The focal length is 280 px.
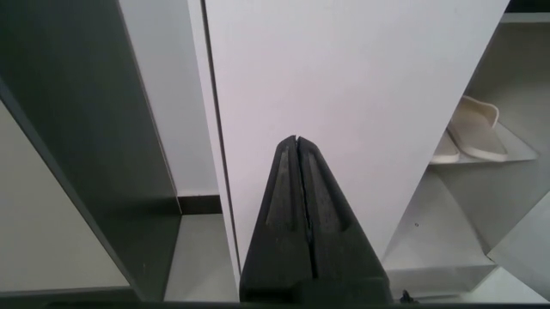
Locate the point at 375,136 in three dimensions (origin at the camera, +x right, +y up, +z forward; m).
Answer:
(0.098, 0.021, 0.272)

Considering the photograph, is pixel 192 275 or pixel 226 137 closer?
pixel 226 137

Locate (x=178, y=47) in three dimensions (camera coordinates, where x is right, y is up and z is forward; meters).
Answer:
(-0.152, 0.175, 0.442)

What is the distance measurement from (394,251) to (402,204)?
178 millimetres

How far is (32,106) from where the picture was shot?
244 millimetres

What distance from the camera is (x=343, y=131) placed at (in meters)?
0.27

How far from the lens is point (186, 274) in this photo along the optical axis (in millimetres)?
570

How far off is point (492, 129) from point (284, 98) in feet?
1.20

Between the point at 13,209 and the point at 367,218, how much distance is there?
40.8 centimetres

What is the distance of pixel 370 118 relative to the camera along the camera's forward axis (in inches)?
10.15

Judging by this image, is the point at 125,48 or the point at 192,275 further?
the point at 192,275

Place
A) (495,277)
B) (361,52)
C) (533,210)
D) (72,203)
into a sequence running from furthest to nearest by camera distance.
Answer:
(495,277), (533,210), (72,203), (361,52)

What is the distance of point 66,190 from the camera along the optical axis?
0.29m

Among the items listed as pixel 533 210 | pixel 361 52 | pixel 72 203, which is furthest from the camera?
pixel 533 210

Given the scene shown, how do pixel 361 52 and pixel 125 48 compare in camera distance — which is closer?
pixel 361 52

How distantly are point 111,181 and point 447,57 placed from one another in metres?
0.40

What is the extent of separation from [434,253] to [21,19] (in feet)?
2.01

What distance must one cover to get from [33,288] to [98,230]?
18.8cm

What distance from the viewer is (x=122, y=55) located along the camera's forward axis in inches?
16.01

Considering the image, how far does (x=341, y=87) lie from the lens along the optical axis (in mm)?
236

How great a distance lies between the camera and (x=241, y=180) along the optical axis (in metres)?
0.30

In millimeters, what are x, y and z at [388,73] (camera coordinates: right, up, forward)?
(93, 70, 230)

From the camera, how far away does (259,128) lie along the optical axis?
25.7 centimetres
